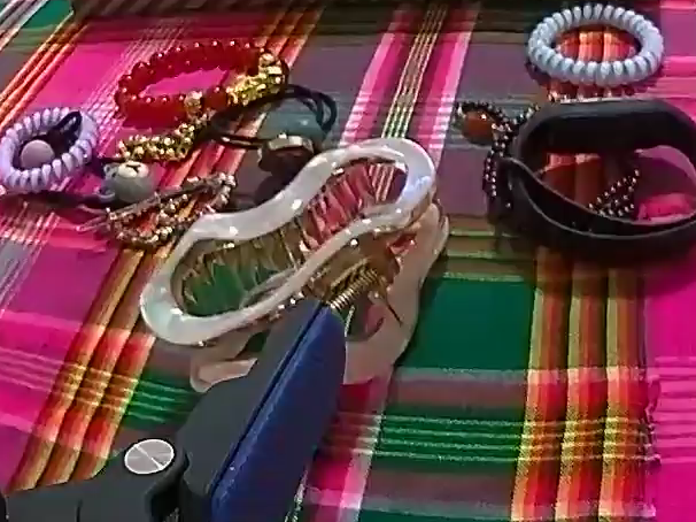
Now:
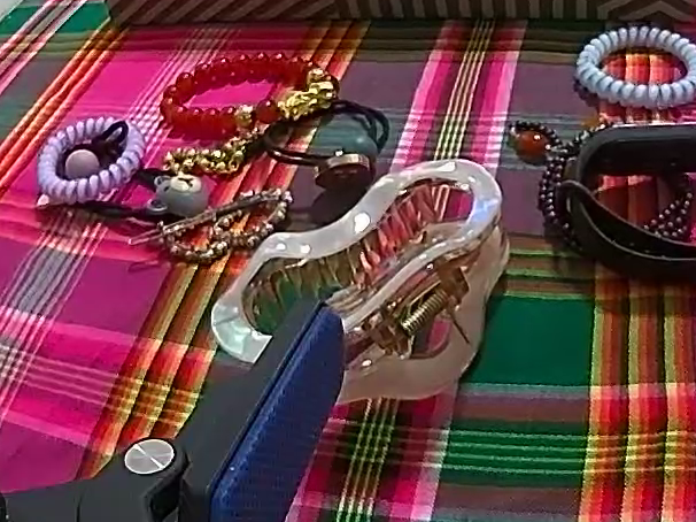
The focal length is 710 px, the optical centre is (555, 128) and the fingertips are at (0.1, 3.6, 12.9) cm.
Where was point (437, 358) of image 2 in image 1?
[369, 341]
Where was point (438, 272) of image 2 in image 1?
[364, 250]
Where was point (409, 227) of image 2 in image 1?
[347, 209]
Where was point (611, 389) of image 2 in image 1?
[550, 373]
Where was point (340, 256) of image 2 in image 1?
[273, 238]
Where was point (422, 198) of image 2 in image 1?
[359, 179]
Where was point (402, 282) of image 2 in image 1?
[325, 260]
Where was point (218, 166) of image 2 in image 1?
[168, 152]
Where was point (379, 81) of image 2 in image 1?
[331, 65]
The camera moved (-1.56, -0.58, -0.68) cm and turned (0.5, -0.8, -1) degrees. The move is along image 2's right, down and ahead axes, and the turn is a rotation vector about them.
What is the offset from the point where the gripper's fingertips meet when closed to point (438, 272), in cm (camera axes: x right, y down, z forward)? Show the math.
In image 1: (364, 250)
Lens distortion: small
Without the rotation = (364, 250) rotated by (-0.5, 0.8, 1) degrees = (372, 253)
Shift in x = 372 − 438 = -66 px
Pixels from centre = 372 − 555 = -183 px
Depth = (focal length × move right − pixels from centre × move ahead) ÷ shift = (710 × (-1.56) − (-183) × (-0.68)) ÷ (-66) = (-1107.6 − 124.44) ÷ (-66) = -1232.04 ÷ (-66) = 18.7 cm
Right of the camera = (x − centre x) × depth ÷ focal length = (438 − 555) × 18.7 ÷ 710 = -3.1 cm
Down from the camera = (y − centre y) × depth ÷ focal length = (272 − 128) × 18.7 ÷ 710 = 3.8 cm
From the fingertips = (right, down, depth) − fingertips = (-3.1, 3.8, 18.7) − (0.1, 3.6, 12.9) = (-3.2, 0.2, 5.8) cm
Between the fingers? no
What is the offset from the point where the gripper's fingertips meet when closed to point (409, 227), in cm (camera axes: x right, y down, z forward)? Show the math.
In image 1: (347, 209)
Lens distortion: too large to triangulate
Depth ≈ 20.4 cm
Right of the camera = (x − centre x) × depth ÷ focal length = (409 − 555) × 20.4 ÷ 710 = -4.2 cm
Down from the camera = (y − centre y) × depth ÷ focal length = (227 − 128) × 20.4 ÷ 710 = 2.8 cm
From the fingertips = (right, down, depth) − fingertips = (-4.2, 2.8, 20.4) − (0.1, 3.6, 12.9) = (-4.3, -0.8, 7.5) cm
Between the fingers? no
